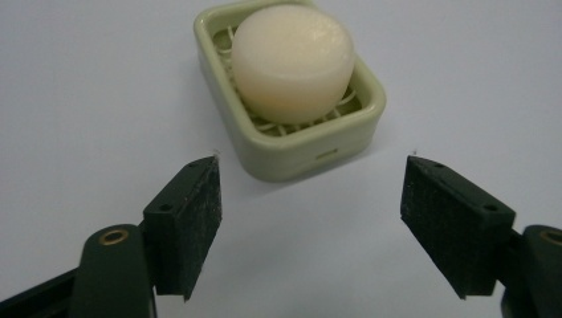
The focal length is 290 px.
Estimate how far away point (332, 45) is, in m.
0.146
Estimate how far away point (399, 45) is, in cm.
23.1
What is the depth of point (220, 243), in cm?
14.5
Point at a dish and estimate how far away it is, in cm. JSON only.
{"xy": [292, 142], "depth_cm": 14.0}
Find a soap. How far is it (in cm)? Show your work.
Position in the image: (292, 62)
Edges: (229, 64), (353, 64)
Apparent span = 353 - 229 = 124 px
Actual span ≈ 6.5 cm
Distance = focal length · actual span / apparent span = 290 · 6.5 / 124 = 15.2 cm
